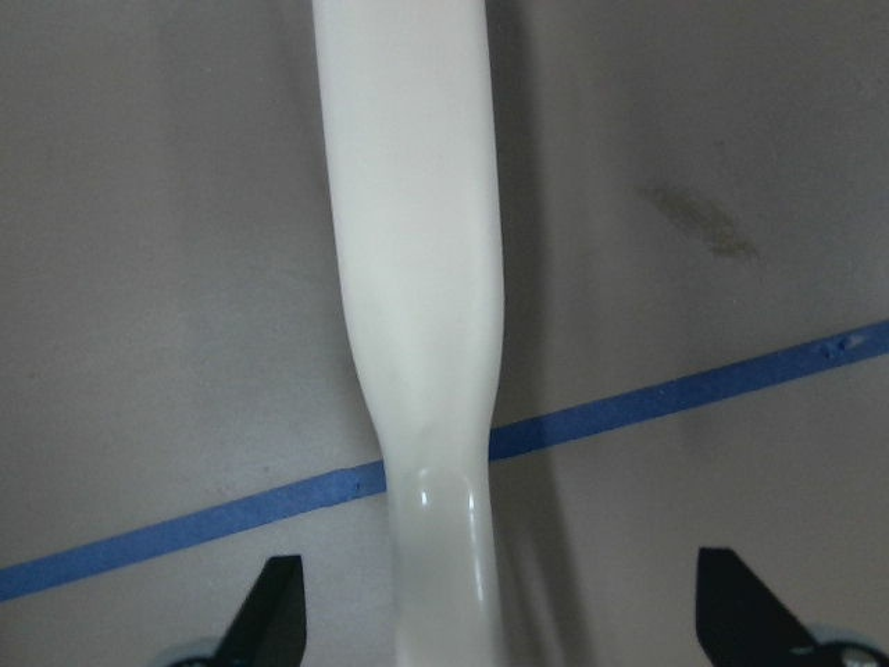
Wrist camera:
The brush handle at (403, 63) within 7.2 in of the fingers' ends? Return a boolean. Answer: True
